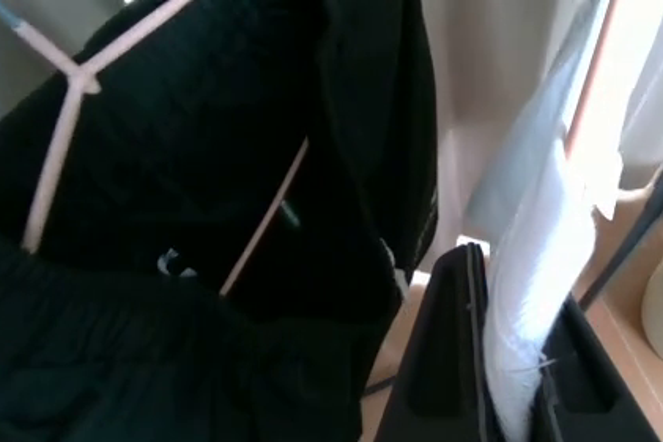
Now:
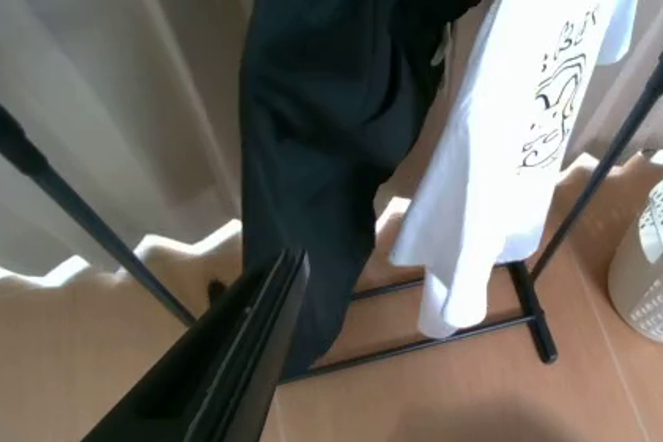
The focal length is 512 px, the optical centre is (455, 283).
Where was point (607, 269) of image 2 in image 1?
[638, 307]
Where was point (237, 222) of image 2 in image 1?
hidden
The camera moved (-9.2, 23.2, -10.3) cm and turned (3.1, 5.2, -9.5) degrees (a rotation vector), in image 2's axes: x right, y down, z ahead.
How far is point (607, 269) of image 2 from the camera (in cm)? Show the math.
Same point in image 1: (638, 307)
Lens distortion: small
With the camera's turn undone = (638, 307) rotated by (-3.1, -5.2, 9.5) degrees = (580, 359)
Parallax in y = 359 − 269 = 90 px
Pixels from centre = 359 − 283 = 76 px
Depth = (focal length × move down − pixels from centre × move ahead) / parallax = (512 × 23.2 − 76 × (-10.3)) / 90 = (11878.4 − (-782.8)) / 90 = 12661.2 / 90 = 140.7 cm
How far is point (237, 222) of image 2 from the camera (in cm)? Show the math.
Same point in image 1: hidden, so can't triangulate
Depth by eye ≈ 114.4 cm
